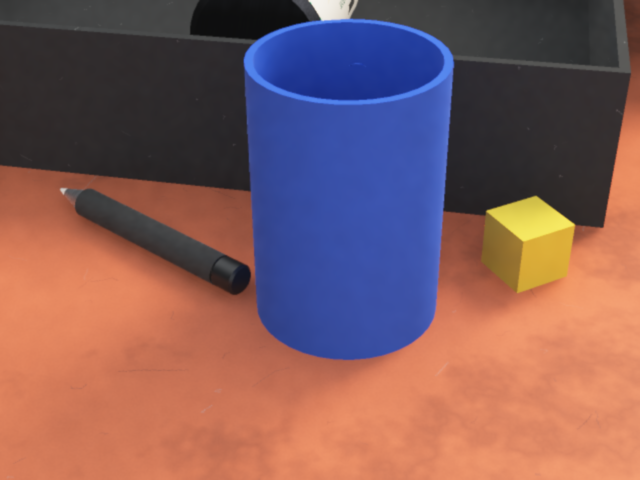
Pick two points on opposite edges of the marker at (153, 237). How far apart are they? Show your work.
True size ≈ 1.3 cm
Edges: (147, 250), (161, 223)
Apparent size = √((161 − 147)² + (250 − 223)²) = 30 px
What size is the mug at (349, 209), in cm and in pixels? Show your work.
True size ≈ 12.7 cm
Edges: (349, 19), (349, 359)
Apparent size = 359 − 19 = 340 px
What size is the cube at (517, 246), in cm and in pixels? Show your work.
True size ≈ 4.1 cm
Edges: (481, 258), (573, 230)
Apparent size = √((573 − 481)² + (258 − 230)²) = 96 px
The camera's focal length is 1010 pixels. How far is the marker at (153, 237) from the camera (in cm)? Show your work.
Distance = focal length × true size / apparent size = 1010 × 1.3 / 30 = 43.8 cm
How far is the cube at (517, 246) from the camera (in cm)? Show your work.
Distance = focal length × true size / apparent size = 1010 × 4.1 / 96 = 43.1 cm
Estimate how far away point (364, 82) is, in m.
0.39
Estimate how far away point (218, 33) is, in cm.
52.3
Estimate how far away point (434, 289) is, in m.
0.39
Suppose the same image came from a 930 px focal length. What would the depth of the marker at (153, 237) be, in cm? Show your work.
Distance = focal length × true size / apparent size = 930 × 1.3 / 30 = 40.3 cm
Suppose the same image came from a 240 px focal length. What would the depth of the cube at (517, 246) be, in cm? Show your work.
Distance = focal length × true size / apparent size = 240 × 4.1 / 96 = 10.2 cm
